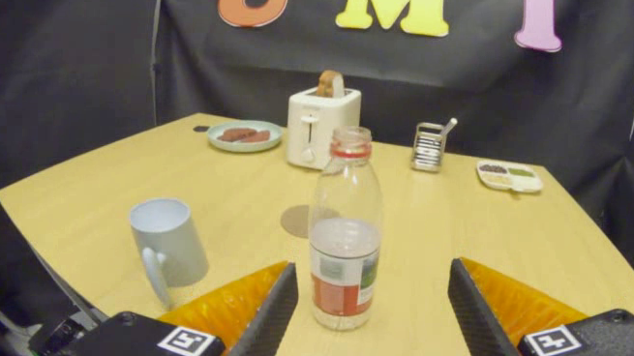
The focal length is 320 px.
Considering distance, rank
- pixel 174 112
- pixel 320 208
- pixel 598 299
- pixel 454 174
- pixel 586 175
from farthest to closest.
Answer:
pixel 174 112 > pixel 586 175 > pixel 454 174 > pixel 598 299 > pixel 320 208

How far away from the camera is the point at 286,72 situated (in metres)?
0.955

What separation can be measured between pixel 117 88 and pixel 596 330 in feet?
4.527

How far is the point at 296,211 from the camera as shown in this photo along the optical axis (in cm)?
48.6

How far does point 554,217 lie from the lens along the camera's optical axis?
456 mm

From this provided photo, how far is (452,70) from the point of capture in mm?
796

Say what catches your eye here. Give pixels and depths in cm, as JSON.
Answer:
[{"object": "bottle", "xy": [346, 230], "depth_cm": 23.1}, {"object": "coaster", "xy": [296, 221], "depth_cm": 46.4}]

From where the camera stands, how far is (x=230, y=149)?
716mm

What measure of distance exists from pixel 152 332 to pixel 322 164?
561 millimetres

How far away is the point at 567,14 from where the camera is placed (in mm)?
607

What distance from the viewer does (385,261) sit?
0.400m

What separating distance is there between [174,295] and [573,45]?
3.791 ft

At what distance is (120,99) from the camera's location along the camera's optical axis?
105.1cm

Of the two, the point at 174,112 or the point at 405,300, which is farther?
the point at 174,112

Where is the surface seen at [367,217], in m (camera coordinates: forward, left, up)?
(0.231, -0.036, -0.034)

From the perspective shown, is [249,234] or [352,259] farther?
[249,234]

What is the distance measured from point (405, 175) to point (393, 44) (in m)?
0.483

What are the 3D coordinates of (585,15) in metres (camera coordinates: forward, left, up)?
(0.583, -0.808, 0.562)
